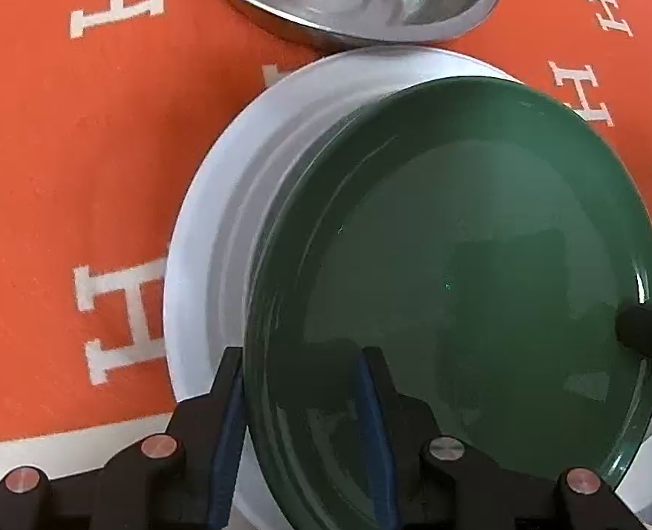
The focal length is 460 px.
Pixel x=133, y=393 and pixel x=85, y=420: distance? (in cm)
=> Approximately 2.2 centimeters.
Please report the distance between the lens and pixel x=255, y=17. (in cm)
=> Approximately 16.1 centimeters.
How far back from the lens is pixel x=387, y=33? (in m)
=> Approximately 0.145 meters.
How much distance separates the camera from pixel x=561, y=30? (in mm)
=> Approximately 246 millimeters.
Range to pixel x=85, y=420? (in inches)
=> Approximately 5.7 inches.
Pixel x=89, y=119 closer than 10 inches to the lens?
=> Yes.
